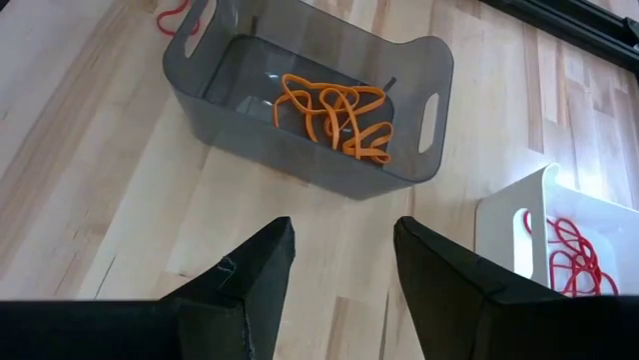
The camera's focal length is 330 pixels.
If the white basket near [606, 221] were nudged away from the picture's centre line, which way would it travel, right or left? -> Right
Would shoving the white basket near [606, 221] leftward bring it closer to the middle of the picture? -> Yes
